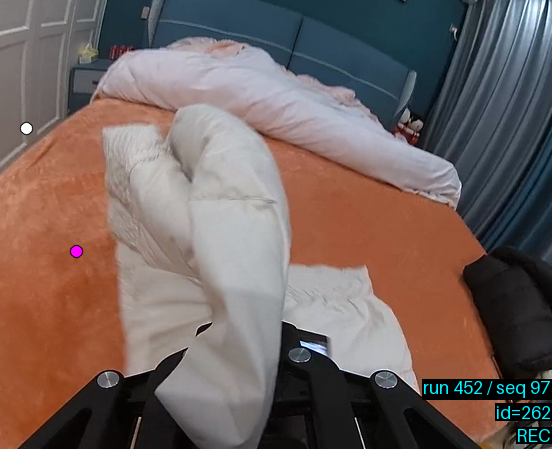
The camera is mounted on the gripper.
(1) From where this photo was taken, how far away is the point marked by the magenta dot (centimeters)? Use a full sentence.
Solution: The point marked by the magenta dot sits 34.6 cm from the camera.
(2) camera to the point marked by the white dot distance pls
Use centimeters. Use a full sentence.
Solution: The camera depth at the point marked by the white dot is 98.4 cm.
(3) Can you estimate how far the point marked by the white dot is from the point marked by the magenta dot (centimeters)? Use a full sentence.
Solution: Measured in 3D, the distance from the point marked by the magenta dot to the point marked by the white dot is 134.5 cm.
